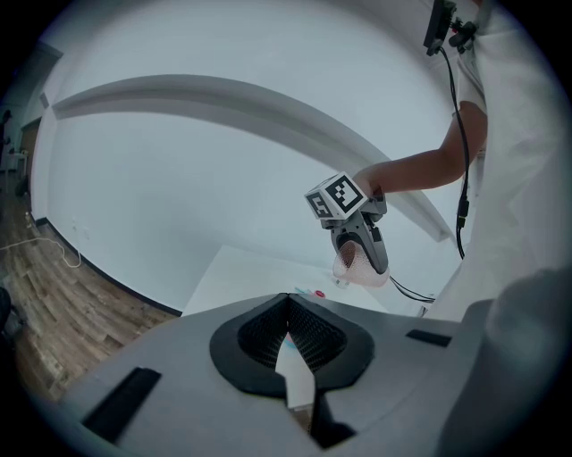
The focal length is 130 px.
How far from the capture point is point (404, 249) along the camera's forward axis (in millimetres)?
987

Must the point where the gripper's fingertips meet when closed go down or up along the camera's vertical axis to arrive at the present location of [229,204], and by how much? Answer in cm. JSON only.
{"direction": "up", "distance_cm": 17.3}

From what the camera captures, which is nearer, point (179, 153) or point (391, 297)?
point (179, 153)

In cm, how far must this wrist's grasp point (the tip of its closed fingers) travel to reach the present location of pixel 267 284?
39.8

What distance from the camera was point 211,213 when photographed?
0.644 meters

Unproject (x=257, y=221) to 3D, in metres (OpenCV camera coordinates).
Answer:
(-0.159, -0.034, 0.699)

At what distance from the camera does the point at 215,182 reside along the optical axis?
0.612 meters

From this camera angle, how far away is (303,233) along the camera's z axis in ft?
2.503

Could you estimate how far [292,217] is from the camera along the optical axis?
72.8 centimetres

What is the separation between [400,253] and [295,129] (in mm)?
1273

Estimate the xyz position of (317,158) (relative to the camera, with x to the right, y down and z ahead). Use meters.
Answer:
(0.162, -0.380, 0.675)

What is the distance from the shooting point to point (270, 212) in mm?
700

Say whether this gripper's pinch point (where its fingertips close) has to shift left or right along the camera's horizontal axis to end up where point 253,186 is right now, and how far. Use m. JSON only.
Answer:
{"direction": "left", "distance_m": 0.183}

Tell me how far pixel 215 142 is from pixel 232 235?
1.616 ft

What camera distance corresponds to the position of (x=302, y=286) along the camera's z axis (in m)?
0.534

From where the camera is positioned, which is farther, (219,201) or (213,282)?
(219,201)

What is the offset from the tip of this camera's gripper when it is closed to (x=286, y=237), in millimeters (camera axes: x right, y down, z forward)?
(-16, 1, 641)

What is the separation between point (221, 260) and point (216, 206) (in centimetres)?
29.4

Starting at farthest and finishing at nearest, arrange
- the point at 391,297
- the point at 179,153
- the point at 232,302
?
the point at 391,297, the point at 179,153, the point at 232,302

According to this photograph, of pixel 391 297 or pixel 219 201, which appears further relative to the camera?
pixel 391 297

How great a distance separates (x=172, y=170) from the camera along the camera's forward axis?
0.549 meters

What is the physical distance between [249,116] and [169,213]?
673 millimetres

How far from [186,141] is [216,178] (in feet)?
0.894

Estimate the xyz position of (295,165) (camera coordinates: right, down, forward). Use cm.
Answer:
(3.9, -32.8, 66.4)

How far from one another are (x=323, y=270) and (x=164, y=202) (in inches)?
38.46

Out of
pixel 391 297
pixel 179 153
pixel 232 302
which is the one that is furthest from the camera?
pixel 391 297

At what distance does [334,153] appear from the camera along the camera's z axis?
68.4cm
